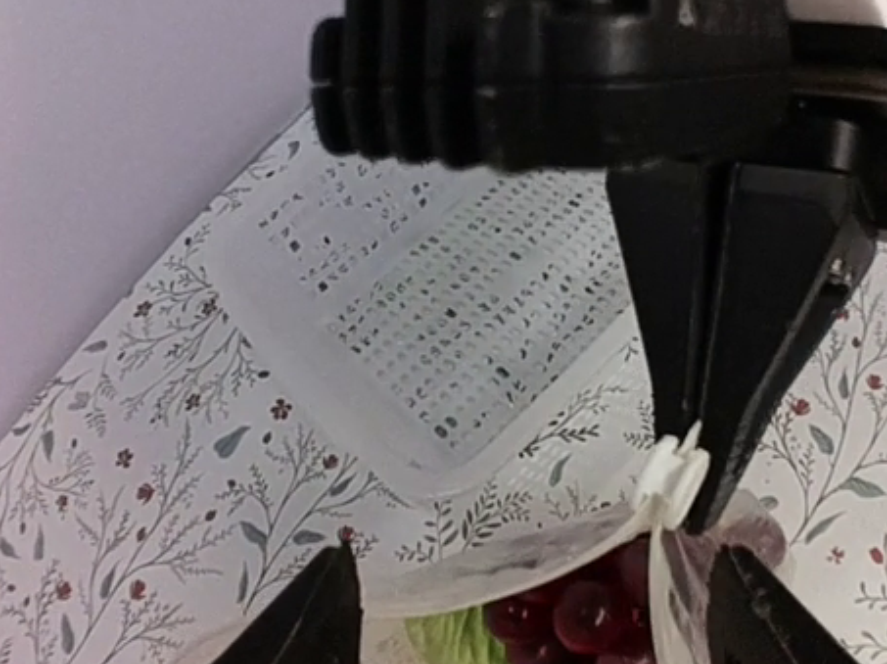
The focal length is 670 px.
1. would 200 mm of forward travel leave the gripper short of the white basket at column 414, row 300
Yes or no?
yes
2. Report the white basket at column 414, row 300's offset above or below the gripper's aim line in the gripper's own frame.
down 163 mm
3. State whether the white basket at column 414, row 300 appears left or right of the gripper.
left
